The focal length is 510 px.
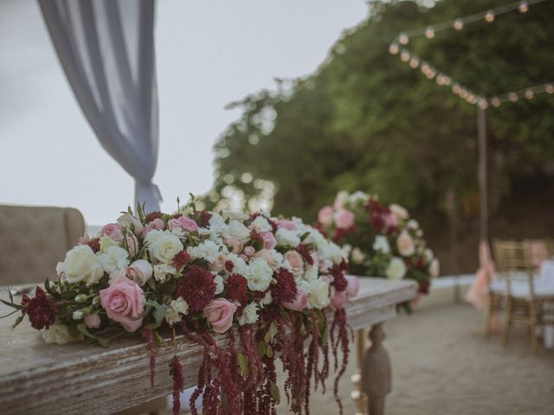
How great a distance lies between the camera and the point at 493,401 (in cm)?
333

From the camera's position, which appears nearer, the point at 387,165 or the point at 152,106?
the point at 152,106

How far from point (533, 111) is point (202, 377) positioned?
8991 millimetres

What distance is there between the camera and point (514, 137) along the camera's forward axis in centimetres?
947

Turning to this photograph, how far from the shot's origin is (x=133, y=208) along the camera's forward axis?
2.91 metres

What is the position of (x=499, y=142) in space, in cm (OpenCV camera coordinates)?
(456, -134, 1048)

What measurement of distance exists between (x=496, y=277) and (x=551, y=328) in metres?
0.76

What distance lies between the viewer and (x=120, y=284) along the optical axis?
107cm

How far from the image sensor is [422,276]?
295 centimetres

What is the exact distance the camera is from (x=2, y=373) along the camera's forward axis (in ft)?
2.97

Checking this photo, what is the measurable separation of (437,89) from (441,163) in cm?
215

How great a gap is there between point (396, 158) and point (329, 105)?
4.58 m

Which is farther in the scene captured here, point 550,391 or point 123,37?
point 550,391

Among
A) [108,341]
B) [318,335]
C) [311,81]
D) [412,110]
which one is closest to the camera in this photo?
[108,341]

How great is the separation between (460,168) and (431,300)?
15.6ft

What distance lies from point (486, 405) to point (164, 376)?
109 inches

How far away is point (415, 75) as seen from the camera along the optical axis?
10.2 m

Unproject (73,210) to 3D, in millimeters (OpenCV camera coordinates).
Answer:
(-1494, 22, 3738)

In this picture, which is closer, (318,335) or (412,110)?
(318,335)

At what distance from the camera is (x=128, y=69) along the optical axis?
2561mm

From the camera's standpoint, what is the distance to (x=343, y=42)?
11.3m

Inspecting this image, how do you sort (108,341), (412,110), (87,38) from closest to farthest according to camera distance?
(108,341)
(87,38)
(412,110)

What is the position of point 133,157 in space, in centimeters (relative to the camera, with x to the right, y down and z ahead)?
(-72, -25, 256)
